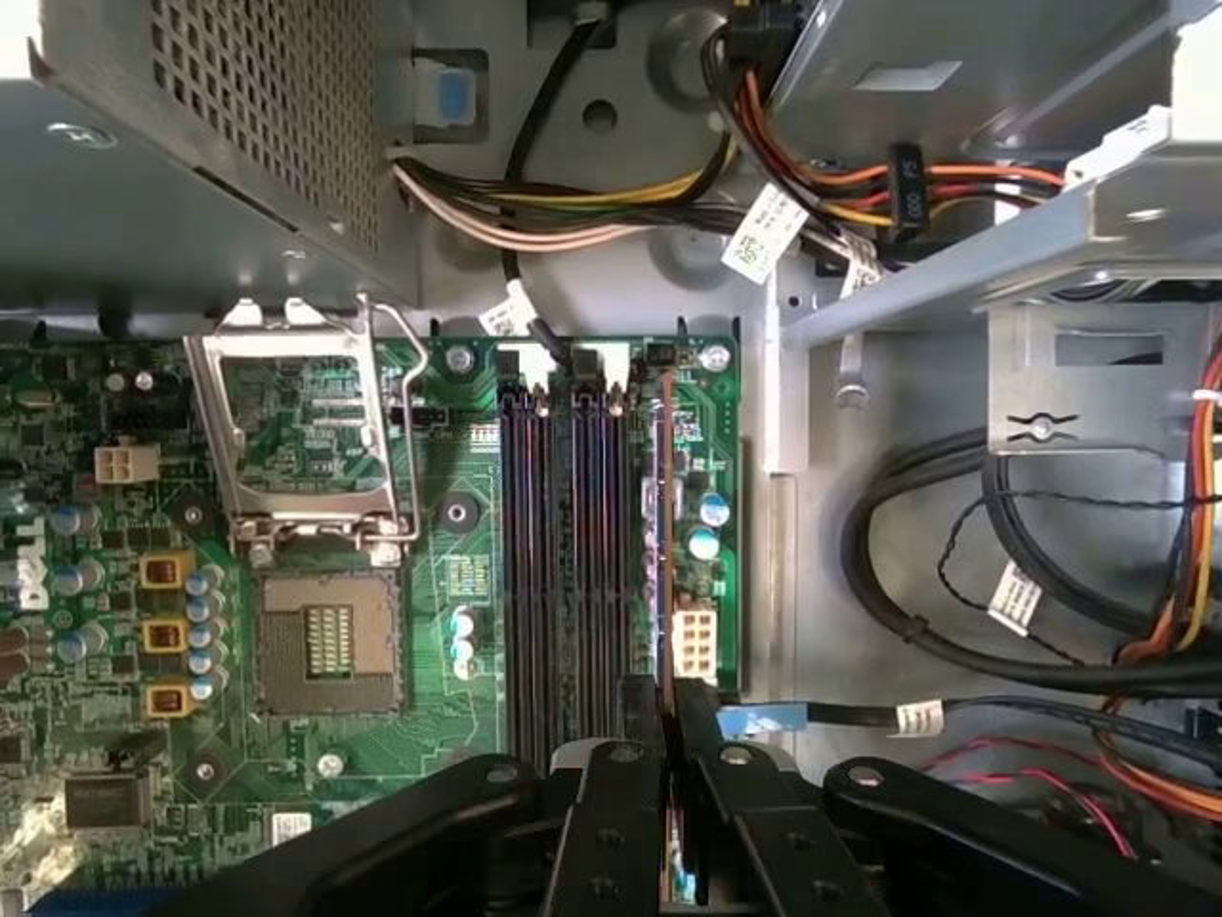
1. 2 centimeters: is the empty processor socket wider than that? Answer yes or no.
Yes
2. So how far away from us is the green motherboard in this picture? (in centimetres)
21.6
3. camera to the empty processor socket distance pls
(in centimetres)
21.6
